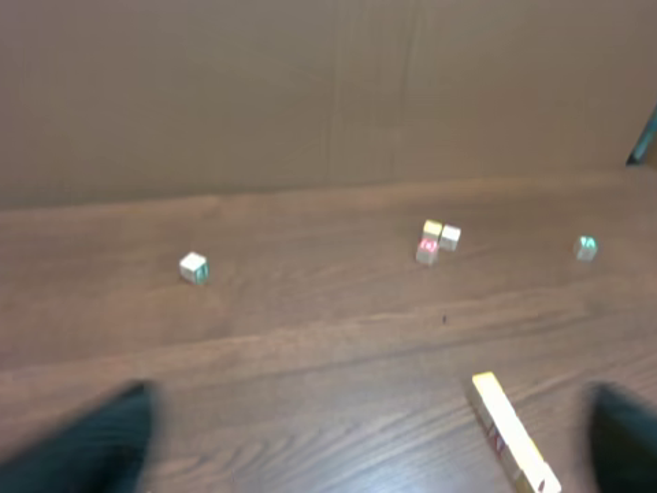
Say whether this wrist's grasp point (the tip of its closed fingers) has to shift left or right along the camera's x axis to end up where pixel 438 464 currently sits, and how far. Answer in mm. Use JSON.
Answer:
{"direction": "right", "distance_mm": 119}

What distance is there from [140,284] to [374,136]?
20.48 inches

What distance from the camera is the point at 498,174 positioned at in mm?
1034

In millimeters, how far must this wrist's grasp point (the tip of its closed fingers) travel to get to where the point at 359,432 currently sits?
470

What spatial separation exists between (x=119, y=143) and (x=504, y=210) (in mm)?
760

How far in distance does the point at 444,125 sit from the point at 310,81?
0.992 feet

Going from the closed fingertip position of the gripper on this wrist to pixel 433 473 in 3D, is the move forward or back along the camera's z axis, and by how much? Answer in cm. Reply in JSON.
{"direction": "forward", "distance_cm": 39.5}

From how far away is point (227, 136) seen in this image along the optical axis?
0.85 metres

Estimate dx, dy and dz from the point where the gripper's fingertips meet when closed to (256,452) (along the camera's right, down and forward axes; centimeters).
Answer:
(-8.6, 19.7, 40.9)

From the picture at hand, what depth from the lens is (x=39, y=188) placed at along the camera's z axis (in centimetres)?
85.9

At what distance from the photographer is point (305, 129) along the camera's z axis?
2.868 ft

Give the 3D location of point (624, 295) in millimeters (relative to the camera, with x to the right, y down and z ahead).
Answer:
(513, 84, 725)

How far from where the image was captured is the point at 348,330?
645 mm

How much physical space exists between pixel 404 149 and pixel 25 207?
732mm

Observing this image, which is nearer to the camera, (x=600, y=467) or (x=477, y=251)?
(x=600, y=467)

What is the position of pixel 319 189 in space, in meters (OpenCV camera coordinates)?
(-0.016, -0.120, 0.944)

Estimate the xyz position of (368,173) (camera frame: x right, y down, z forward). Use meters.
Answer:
(0.090, -0.159, 0.964)

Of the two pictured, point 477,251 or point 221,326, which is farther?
point 477,251

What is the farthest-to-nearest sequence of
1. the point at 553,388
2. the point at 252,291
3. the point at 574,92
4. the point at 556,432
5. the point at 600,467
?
1. the point at 574,92
2. the point at 252,291
3. the point at 553,388
4. the point at 556,432
5. the point at 600,467

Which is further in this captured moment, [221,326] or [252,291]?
[252,291]

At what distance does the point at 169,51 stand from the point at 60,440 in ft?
2.60

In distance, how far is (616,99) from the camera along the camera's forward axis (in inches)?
37.96

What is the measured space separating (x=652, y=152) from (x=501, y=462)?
1.02 m

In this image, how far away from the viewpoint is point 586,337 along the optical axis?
64.9 cm

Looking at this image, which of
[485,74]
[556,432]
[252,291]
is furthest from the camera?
[485,74]

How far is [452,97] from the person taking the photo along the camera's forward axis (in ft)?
2.92

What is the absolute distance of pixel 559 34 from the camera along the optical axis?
848 mm
